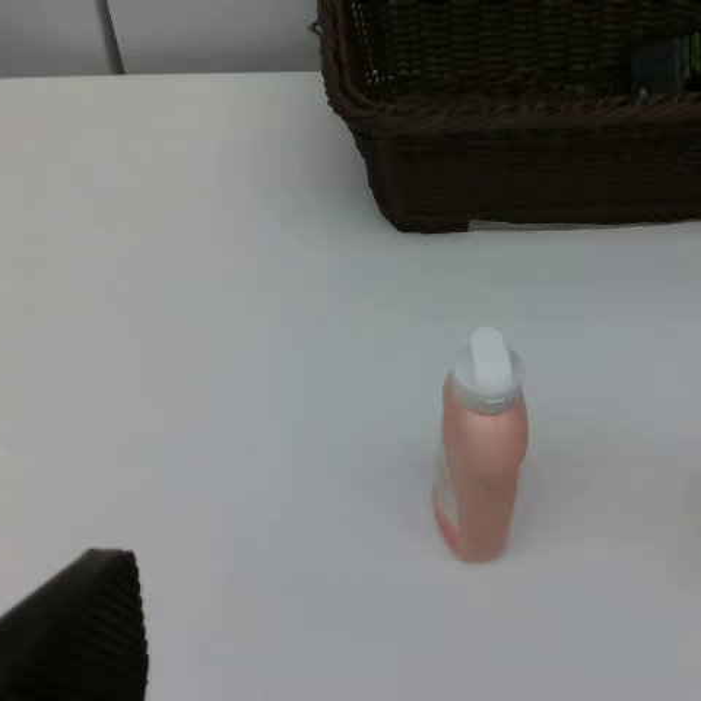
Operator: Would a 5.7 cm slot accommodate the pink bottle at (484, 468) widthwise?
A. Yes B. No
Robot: A
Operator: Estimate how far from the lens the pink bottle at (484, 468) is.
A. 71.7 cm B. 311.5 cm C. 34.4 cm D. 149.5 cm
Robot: C
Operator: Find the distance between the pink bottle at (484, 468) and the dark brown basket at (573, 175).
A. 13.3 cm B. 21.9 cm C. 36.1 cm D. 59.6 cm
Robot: B
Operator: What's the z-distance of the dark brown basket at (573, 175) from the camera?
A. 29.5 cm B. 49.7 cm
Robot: B
